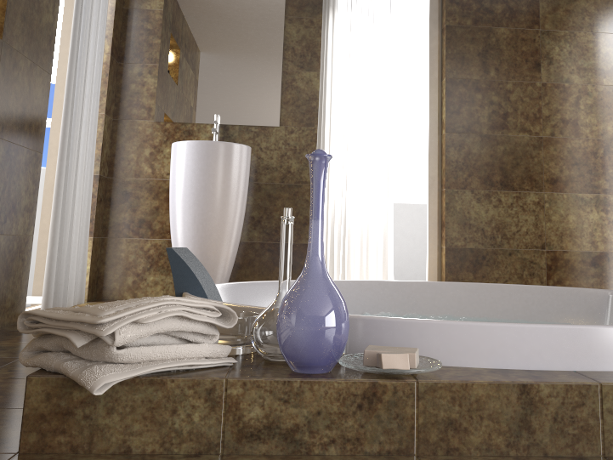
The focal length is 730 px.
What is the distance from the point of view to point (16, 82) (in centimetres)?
294

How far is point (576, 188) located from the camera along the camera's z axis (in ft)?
15.1

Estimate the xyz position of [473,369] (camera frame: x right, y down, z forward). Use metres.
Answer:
(0.33, 0.27, 1.48)

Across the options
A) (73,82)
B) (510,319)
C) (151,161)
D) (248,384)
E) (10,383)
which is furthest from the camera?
(151,161)

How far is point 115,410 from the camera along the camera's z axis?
134 cm

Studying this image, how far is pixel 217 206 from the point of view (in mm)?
4129

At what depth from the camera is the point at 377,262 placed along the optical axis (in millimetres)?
4523

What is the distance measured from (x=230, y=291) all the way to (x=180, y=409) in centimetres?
136

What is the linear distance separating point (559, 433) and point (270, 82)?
3512 millimetres

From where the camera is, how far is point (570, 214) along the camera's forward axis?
4.60 m

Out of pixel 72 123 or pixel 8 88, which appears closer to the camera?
pixel 8 88

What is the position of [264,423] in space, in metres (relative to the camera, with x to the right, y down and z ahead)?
(-0.07, 0.32, 1.35)

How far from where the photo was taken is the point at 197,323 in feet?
4.67

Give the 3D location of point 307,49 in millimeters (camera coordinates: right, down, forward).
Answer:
(1, -1140, 4579)

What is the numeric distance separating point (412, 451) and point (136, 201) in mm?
3452

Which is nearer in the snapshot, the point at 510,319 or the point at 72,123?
the point at 510,319

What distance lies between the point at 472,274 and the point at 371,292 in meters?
1.61

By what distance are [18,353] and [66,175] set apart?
4.18 ft

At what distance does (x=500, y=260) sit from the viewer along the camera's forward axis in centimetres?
459

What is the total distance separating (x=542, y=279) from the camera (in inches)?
181

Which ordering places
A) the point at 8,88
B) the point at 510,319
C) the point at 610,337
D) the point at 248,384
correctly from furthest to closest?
the point at 510,319, the point at 8,88, the point at 610,337, the point at 248,384

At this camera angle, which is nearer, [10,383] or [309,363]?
[309,363]

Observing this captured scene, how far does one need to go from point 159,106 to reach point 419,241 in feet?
11.2
